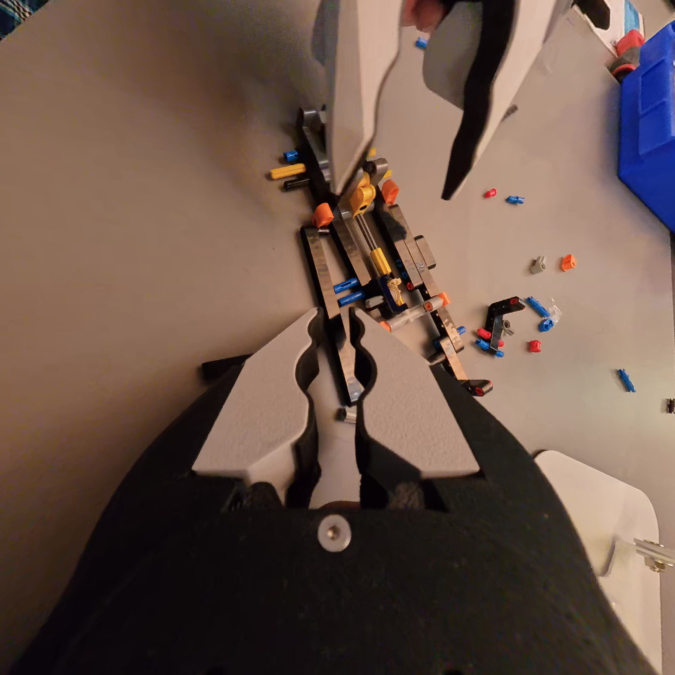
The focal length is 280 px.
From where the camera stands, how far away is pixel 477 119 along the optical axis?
0.433ft

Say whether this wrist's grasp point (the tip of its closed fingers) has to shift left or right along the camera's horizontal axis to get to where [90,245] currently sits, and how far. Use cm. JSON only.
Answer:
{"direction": "left", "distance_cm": 10.7}

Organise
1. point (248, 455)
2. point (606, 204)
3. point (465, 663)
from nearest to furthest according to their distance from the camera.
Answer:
1. point (465, 663)
2. point (248, 455)
3. point (606, 204)

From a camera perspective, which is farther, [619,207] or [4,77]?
[619,207]

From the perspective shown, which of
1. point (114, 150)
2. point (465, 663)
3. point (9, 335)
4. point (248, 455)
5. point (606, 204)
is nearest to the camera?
point (465, 663)

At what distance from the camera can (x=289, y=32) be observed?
183 mm

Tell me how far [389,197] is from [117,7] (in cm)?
16.7

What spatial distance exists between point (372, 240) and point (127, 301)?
12.8 cm

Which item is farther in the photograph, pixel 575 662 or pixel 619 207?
pixel 619 207

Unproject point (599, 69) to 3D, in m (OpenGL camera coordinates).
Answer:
(0.346, 0.354, -0.374)

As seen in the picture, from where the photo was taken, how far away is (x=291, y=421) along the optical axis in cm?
7.4

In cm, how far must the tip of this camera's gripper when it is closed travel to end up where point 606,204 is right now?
36.9

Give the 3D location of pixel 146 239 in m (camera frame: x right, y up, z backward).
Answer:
(-0.088, 0.045, -0.131)

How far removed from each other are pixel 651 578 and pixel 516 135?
0.40 m

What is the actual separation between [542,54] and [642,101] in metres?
0.14

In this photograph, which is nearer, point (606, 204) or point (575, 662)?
point (575, 662)

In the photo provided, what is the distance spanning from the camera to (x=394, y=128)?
20.7 centimetres

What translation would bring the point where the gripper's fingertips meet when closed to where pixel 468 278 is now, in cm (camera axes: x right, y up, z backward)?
(9.7, 2.9, -5.9)

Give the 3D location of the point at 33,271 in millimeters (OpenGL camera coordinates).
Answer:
(-121, 26, -113)

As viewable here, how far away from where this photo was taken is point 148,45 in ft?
0.48

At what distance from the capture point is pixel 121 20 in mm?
142

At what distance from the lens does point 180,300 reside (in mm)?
132

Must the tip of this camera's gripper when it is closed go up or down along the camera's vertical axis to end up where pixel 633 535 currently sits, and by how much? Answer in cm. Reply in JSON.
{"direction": "down", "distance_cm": 17.5}

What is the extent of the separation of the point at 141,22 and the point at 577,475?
0.40 metres

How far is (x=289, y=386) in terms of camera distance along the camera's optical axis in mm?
85

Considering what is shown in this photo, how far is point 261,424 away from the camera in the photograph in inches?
2.89

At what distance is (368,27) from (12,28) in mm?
174
